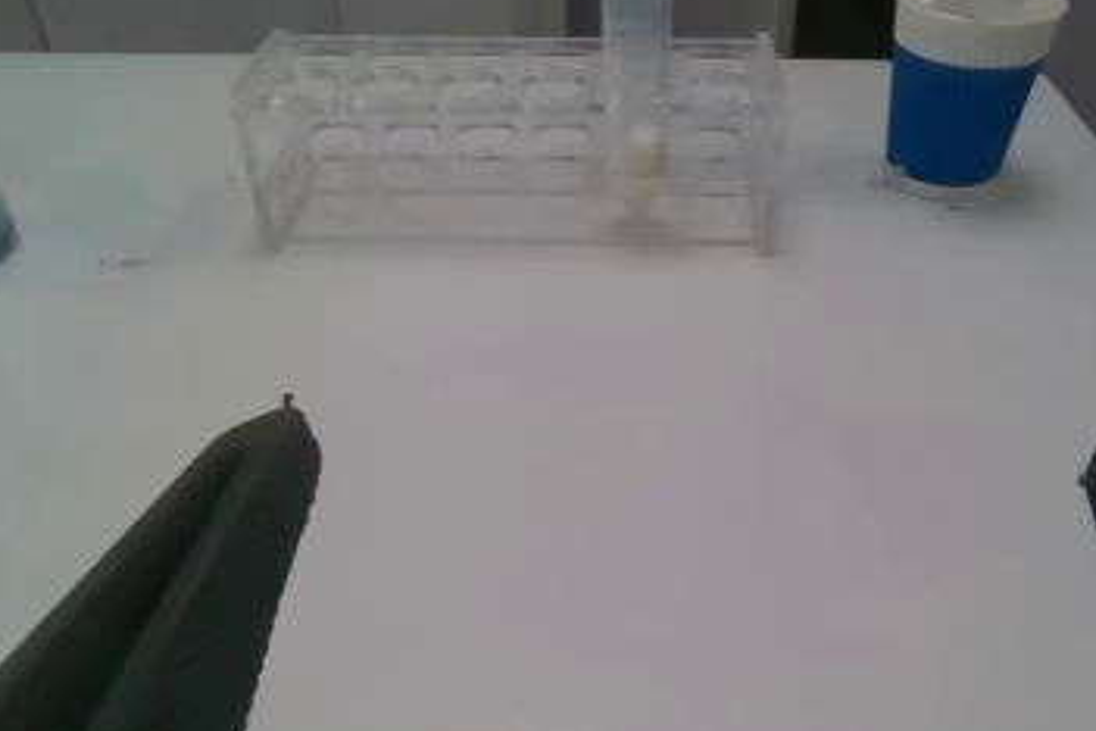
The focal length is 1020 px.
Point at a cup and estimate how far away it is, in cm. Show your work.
Location: (969, 60)
Edges: (894, 76), (1031, 85)
Size in pixels = sqrt((1031 - 894)**2 + (85 - 76)**2) = 137 px
Actual size ~ 6.3 cm
Distance = focal length * actual size / size in pixels = 1020 * 6.3 / 137 = 46.9 cm
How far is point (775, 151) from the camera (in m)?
0.453
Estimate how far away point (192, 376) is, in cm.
40.2
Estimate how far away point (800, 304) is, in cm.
44.0
